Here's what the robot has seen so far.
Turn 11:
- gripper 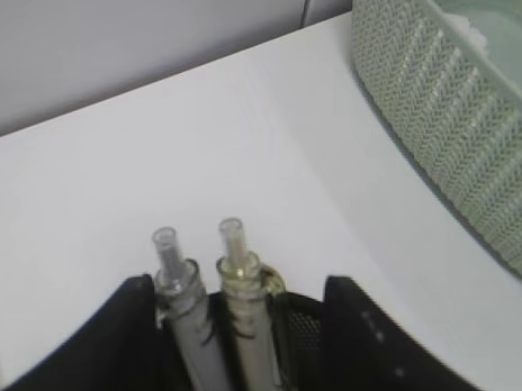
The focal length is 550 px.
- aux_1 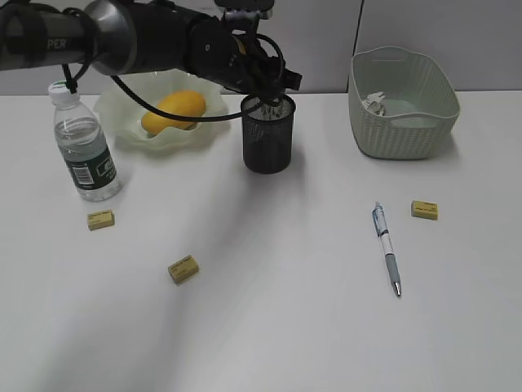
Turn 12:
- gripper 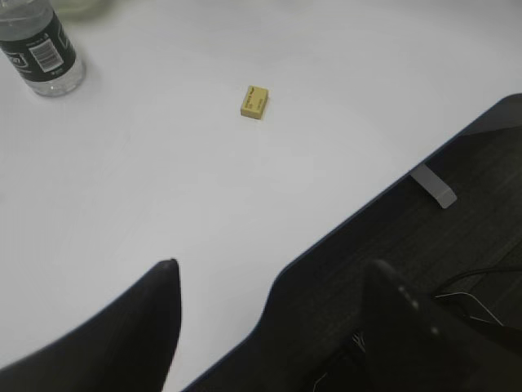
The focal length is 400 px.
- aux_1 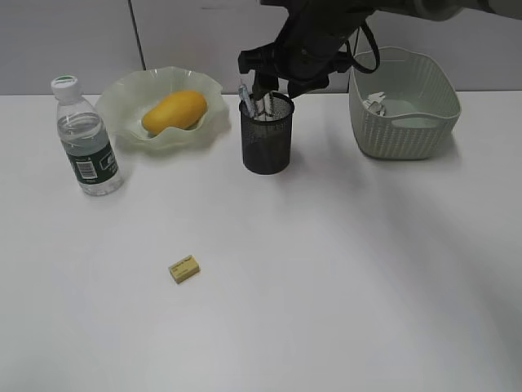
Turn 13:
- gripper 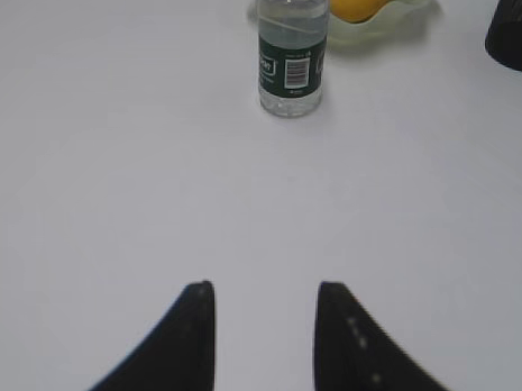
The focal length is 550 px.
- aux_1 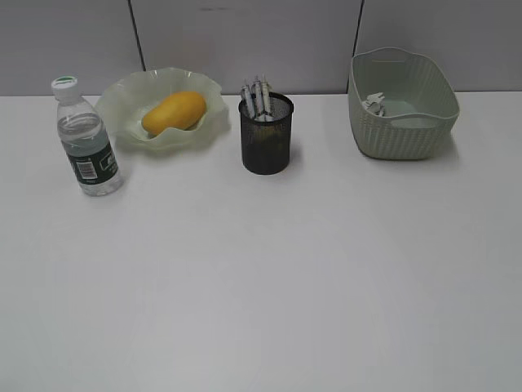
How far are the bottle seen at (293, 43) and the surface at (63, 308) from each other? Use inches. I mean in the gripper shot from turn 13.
The distance is about 10.2 inches.

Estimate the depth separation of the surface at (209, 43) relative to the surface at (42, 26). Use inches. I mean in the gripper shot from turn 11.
by 3.1 inches

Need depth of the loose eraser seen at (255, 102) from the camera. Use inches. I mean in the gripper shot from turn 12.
I'd say 15.8 inches.

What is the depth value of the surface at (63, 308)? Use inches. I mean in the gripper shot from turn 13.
Roughly 14.7 inches from the viewpoint.

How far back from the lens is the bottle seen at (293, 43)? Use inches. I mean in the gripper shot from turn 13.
Its depth is about 17.0 inches.

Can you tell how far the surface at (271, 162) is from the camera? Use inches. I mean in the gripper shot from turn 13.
The depth is 18.3 inches.

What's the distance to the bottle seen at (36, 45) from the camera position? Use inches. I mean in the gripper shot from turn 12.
13.7 inches or so.

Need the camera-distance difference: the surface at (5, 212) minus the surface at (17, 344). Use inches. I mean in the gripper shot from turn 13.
2.7 inches.

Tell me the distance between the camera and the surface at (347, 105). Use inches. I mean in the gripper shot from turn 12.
Roughly 16.3 inches.

